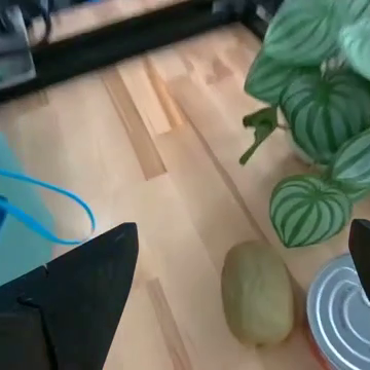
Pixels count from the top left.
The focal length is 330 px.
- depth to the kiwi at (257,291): 209 millimetres
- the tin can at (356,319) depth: 202 millimetres
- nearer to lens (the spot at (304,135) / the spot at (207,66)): The spot at (304,135)
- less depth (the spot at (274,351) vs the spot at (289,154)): The spot at (274,351)
